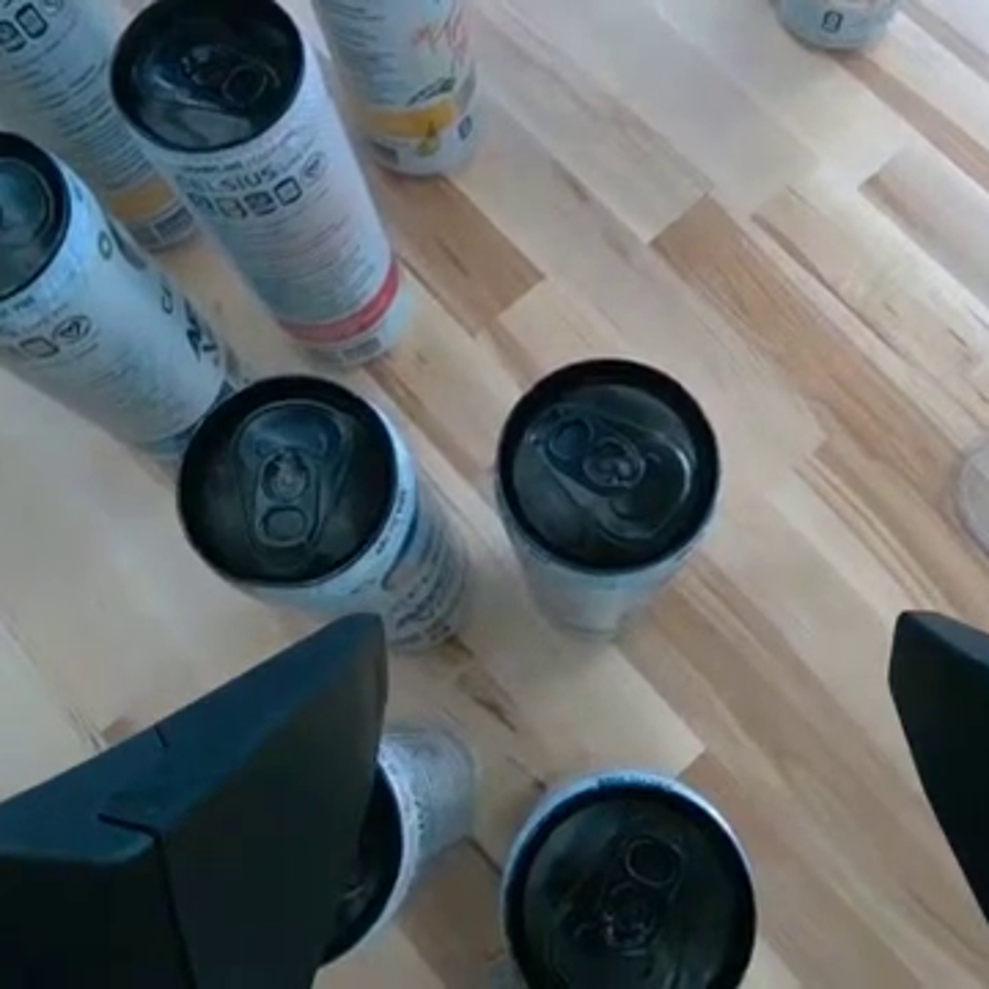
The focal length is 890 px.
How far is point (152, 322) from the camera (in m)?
0.283
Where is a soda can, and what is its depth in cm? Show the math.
Position in the image: (309, 509)
Endpoints: (297, 606), (371, 408)
Apparent span = √((371 − 297)² + (606 − 408)²) = 211 px
Real span ≈ 5.3 cm
Depth = focal length × real span / apparent span = 890 × 5.3 / 211 = 22.4 cm
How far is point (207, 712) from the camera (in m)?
0.076
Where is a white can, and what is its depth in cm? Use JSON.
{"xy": [20, 50], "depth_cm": 28.5}
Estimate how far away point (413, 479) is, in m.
0.233
